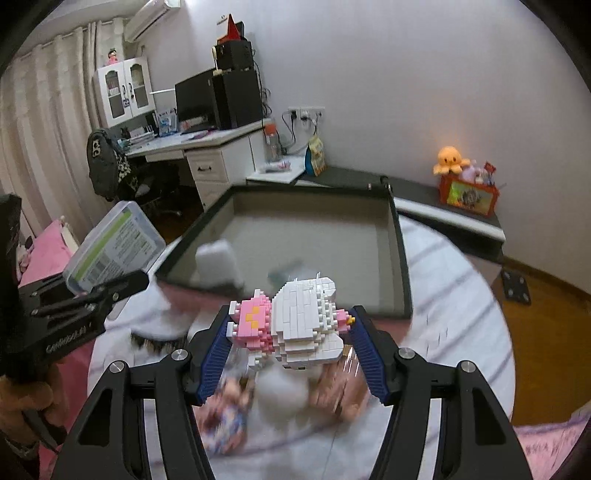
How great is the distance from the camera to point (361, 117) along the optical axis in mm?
1090

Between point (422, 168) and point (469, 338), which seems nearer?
point (469, 338)

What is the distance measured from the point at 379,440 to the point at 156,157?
1.77 m

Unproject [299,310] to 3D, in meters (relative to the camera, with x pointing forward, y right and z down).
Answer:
(0.094, 0.004, 0.024)

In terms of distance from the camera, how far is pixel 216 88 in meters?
1.00

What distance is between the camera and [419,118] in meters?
0.93

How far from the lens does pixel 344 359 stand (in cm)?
16.8

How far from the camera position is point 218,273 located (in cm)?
25.4

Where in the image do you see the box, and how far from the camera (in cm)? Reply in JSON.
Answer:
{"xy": [314, 236], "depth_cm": 34.1}

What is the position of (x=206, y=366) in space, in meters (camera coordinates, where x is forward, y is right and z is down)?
(0.069, -0.029, 0.039)

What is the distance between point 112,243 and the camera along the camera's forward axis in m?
0.13

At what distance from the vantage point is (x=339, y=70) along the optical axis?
0.95 metres

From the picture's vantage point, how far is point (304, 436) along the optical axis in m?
0.15

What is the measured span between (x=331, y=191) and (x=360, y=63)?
1111mm

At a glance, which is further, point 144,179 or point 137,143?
point 137,143

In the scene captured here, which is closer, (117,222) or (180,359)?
(180,359)

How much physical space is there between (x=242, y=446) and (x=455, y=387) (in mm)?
178

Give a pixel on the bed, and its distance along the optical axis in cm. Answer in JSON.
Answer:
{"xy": [458, 295], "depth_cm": 22.7}

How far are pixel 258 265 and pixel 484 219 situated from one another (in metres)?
1.16
